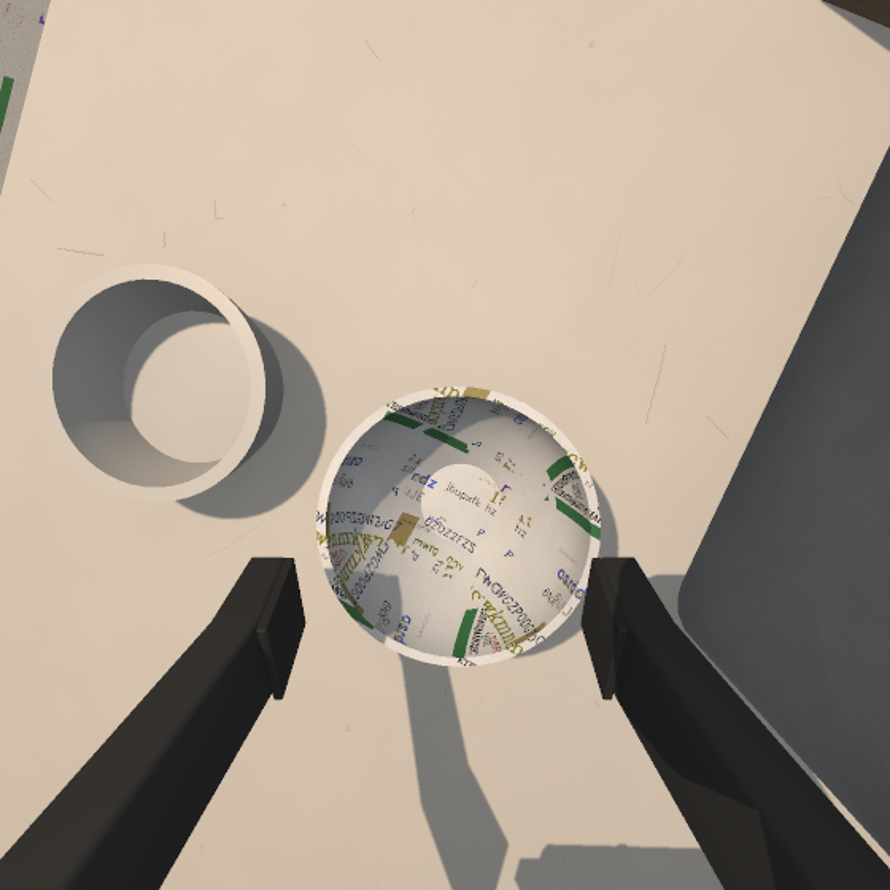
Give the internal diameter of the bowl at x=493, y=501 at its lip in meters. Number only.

0.080

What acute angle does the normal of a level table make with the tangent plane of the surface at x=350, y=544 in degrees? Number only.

23

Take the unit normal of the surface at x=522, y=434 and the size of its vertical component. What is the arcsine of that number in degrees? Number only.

28

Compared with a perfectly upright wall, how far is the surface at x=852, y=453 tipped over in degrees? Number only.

0

